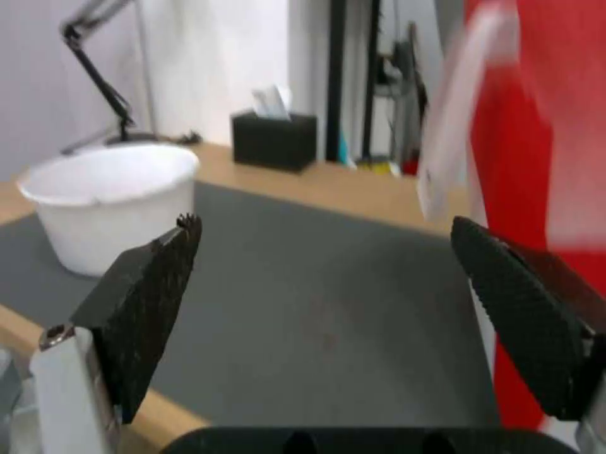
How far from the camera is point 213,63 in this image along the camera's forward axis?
0.943 metres

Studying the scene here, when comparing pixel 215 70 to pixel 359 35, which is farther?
pixel 359 35

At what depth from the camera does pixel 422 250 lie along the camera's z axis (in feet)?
1.627

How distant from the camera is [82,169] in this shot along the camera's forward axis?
51.6cm

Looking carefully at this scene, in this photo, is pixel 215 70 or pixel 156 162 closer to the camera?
pixel 156 162

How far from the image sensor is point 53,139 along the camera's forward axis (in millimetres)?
1069

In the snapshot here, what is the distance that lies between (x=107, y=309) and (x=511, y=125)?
0.231 metres

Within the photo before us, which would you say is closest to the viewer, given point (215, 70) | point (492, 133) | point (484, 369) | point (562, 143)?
point (562, 143)

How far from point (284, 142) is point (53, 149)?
2.892 ft

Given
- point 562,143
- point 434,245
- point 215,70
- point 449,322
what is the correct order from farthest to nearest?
point 215,70
point 434,245
point 449,322
point 562,143

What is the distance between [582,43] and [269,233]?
43.3 centimetres

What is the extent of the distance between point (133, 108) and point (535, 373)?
1217 mm

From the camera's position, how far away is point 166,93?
1.046 meters

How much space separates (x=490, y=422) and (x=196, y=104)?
100.1 centimetres

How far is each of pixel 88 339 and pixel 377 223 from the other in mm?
531

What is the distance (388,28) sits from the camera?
8.604ft

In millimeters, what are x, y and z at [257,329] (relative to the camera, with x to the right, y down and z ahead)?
(-54, 89, 358)

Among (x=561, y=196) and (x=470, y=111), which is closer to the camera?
(x=561, y=196)

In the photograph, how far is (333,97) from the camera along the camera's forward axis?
96.0cm

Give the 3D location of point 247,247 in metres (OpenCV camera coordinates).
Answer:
(-0.092, 0.024, 0.499)

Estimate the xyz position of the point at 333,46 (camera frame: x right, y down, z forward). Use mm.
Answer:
(87, -405, 914)

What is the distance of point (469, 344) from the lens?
0.338m

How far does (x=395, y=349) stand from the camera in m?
0.334
